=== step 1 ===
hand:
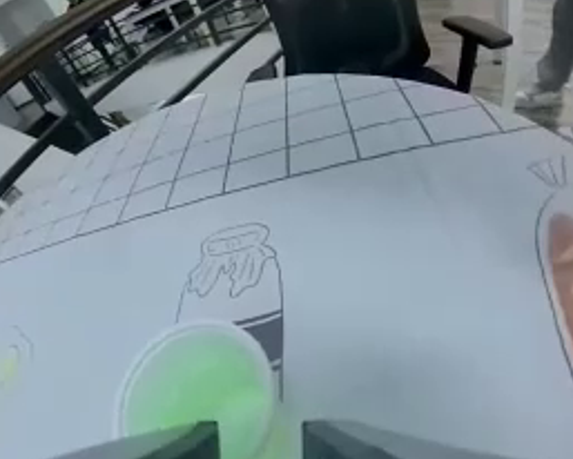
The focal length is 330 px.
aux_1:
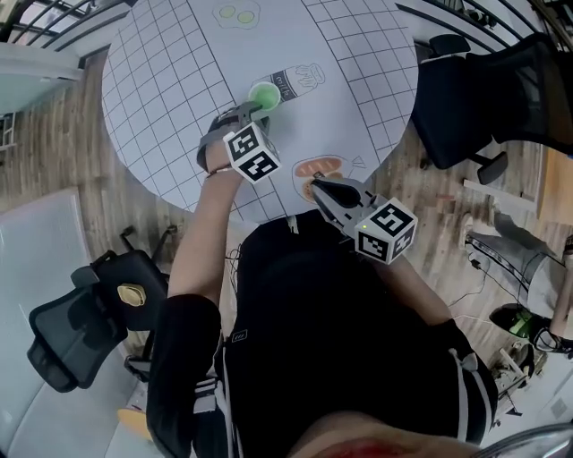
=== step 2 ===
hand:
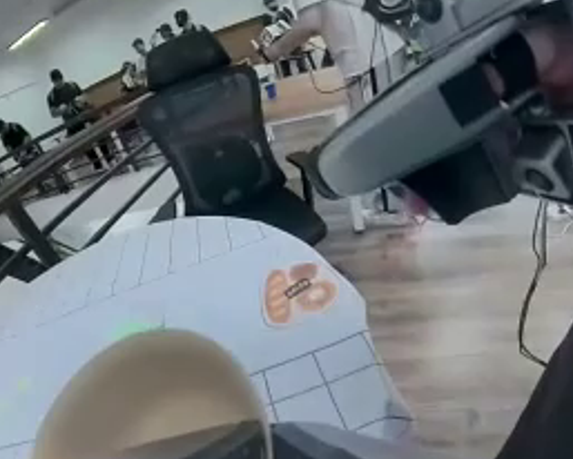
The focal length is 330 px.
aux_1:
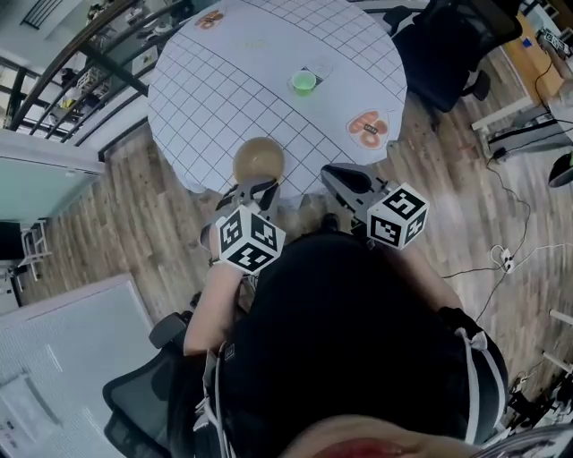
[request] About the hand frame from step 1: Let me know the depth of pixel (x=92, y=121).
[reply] The depth is 84.6 centimetres.
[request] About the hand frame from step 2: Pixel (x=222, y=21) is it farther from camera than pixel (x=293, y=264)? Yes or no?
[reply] yes
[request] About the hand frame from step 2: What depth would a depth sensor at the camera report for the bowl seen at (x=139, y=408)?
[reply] The camera is 12.6 centimetres from the bowl seen at (x=139, y=408).
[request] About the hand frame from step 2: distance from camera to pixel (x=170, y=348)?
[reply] It's 12.8 centimetres away.
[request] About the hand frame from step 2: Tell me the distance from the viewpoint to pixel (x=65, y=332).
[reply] 55.6 centimetres, roughly.
